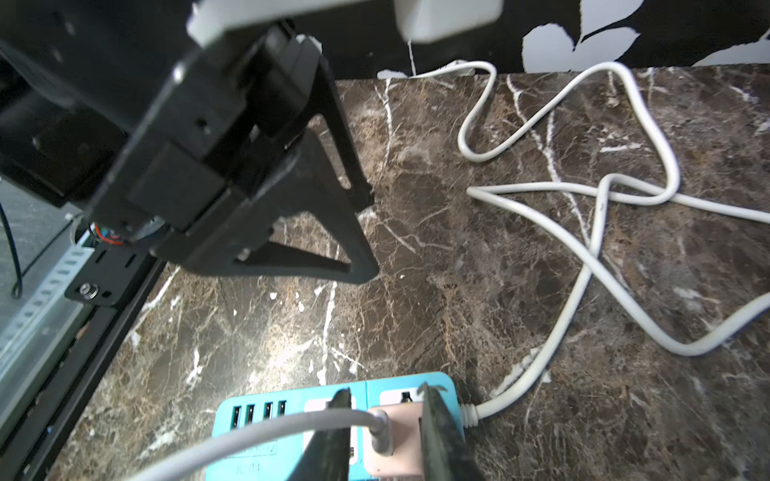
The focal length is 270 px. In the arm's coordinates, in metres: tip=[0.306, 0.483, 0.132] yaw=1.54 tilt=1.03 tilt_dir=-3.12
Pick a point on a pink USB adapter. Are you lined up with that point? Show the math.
Pink USB adapter: pixel (400, 450)
Spot straight below the gripper: (388, 407)
Error right in the picture ≈ 0.004 m
Error up in the picture ≈ -0.015 m
Picture right, in the arm's axes = (cos(yaw), sin(yaw)) = (cos(1.54), sin(1.54)) = (0.031, 1.000)
Picture up, in the arm's axes = (-sin(yaw), cos(yaw)) = (-1.000, 0.031)
Move = error right × picture right + error up × picture up = 0.004 × (0.031, 1.000) + (-0.015) × (-1.000, 0.031) = (0.015, 0.004) m
Goal = tip + move = (0.306, 0.483) + (0.015, 0.004) = (0.321, 0.487) m
Distance to move = √(0.015² + 0.004²) = 0.016 m
Lined up (within 0.02 m)? 0.016 < 0.02, so yes
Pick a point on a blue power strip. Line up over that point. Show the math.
Blue power strip: pixel (258, 410)
Spot straight below the gripper: (388, 407)
Error right in the picture ≈ -0.090 m
Error up in the picture ≈ 0.001 m
Picture right, in the arm's axes = (cos(yaw), sin(yaw)) = (cos(1.54), sin(1.54)) = (0.031, 1.000)
Picture up, in the arm's axes = (-sin(yaw), cos(yaw)) = (-1.000, 0.031)
Move = error right × picture right + error up × picture up = -0.090 × (0.031, 1.000) + 0.001 × (-1.000, 0.031) = (-0.004, -0.090) m
Goal = tip + move = (0.306, 0.483) + (-0.004, -0.090) = (0.302, 0.393) m
Distance to move = √((-0.004)² + (-0.090)²) = 0.090 m
Lined up before the move (within 0.02 m)? 0.090 ≥ 0.02, so no
